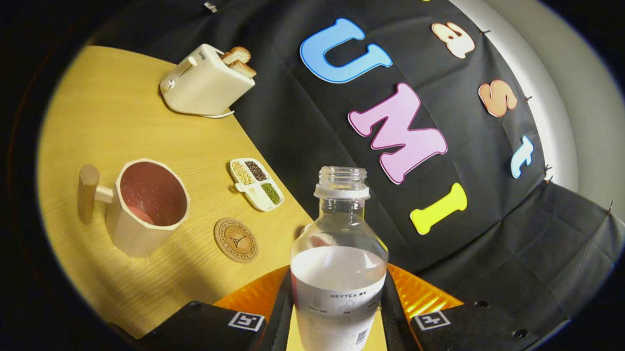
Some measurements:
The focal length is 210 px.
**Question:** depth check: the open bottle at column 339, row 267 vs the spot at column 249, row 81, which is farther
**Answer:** The spot at column 249, row 81

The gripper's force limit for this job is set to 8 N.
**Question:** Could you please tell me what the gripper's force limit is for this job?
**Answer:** The gripper's force limit is 8 N.

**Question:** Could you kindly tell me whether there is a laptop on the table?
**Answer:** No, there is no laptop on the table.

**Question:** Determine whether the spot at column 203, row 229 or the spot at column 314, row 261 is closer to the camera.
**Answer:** The spot at column 314, row 261

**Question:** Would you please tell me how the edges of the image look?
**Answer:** Dark and curved, like a fisheye view.

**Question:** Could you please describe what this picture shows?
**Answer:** A gripper holds a clear, open bottle with a white label above a wooden table with a toaster, a faceted mug, a round coaster and a small divided dish, beside a dark cloth with colourful letters on it.

